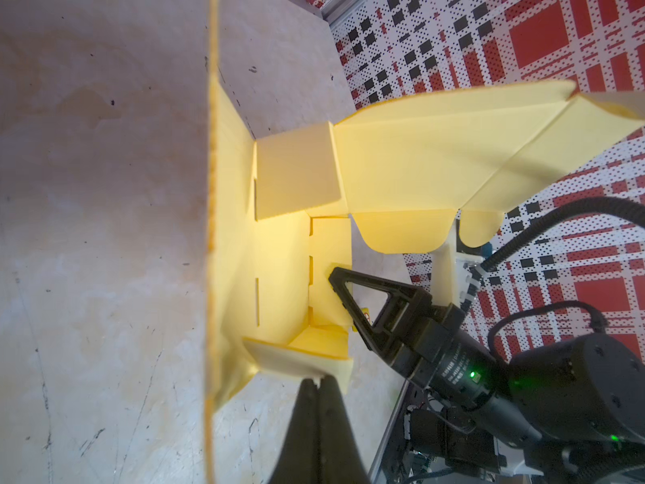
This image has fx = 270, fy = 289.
**Question:** Assess if point (314,233) is at a larger distance from the camera than point (276,249). (Y/N)
**Answer:** Y.

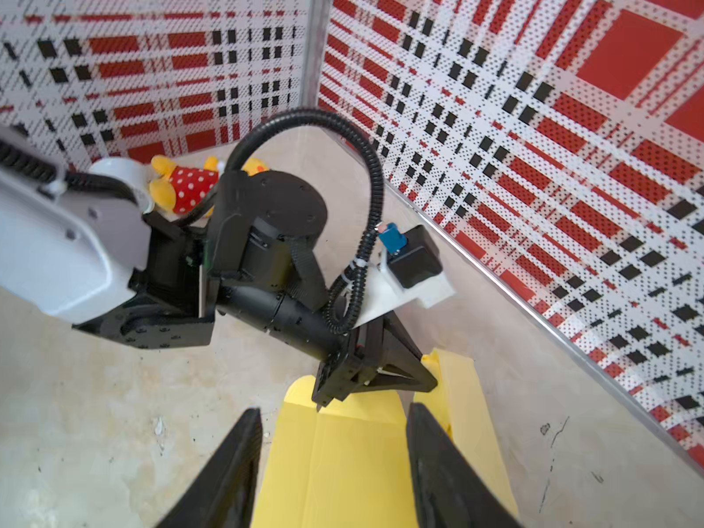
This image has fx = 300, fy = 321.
**Question:** Assess if point (272,287) is at a larger distance from the camera than point (433,410). (Y/N)
**Answer:** N.

